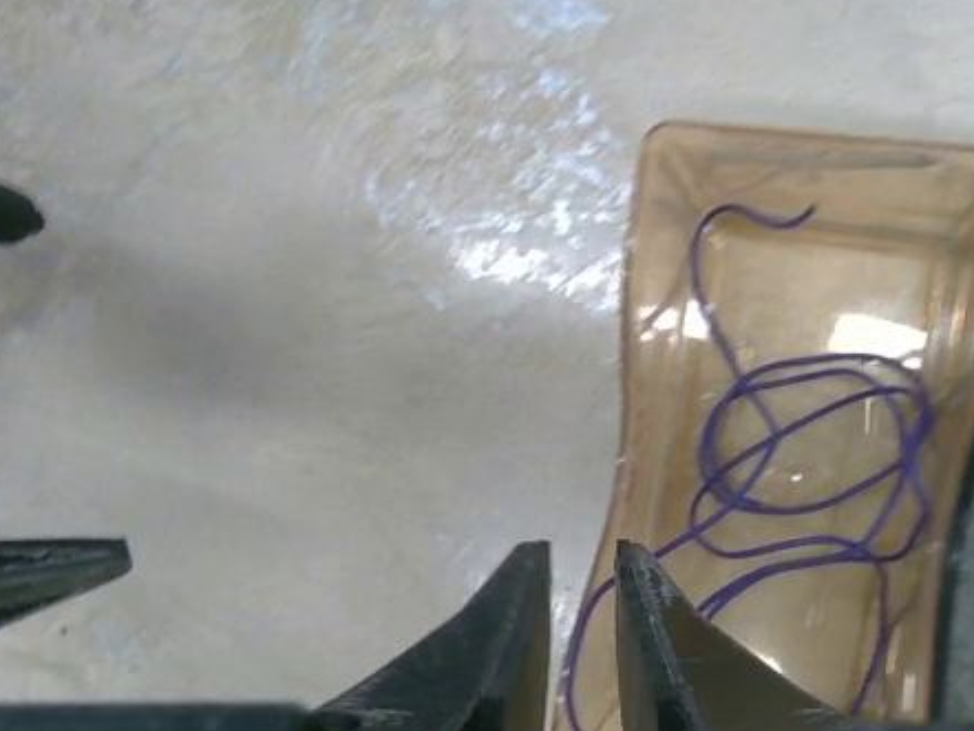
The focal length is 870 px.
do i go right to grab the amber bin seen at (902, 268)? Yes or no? yes
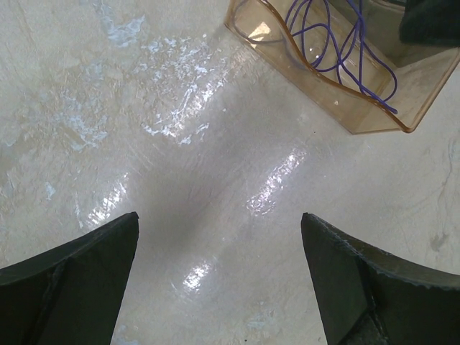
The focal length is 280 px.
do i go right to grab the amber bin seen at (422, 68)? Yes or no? yes
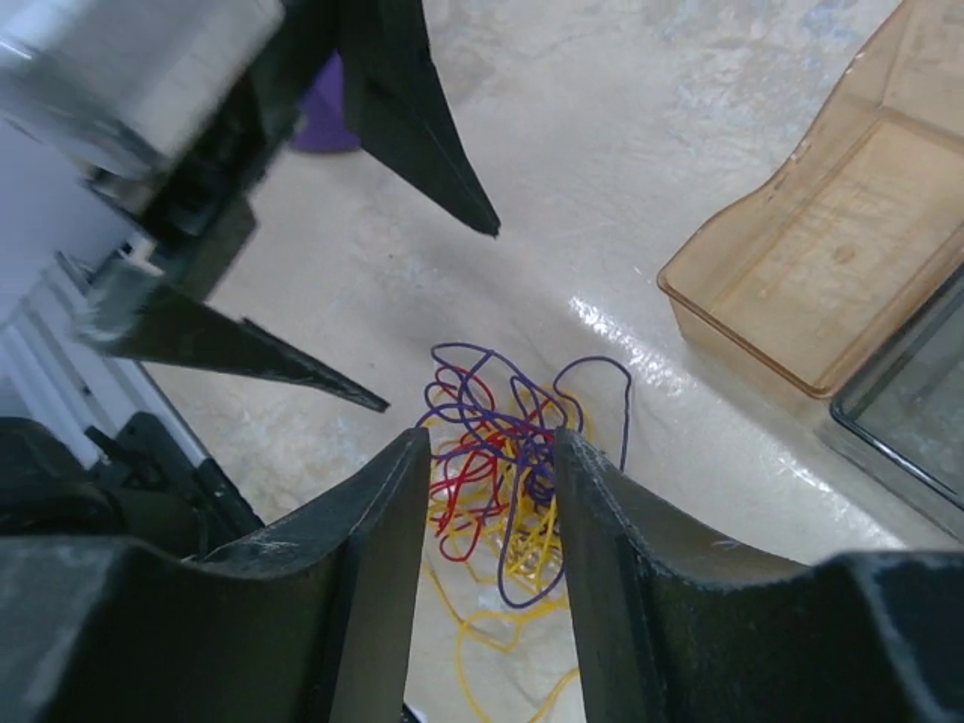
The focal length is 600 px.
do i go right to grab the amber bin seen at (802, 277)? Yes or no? yes
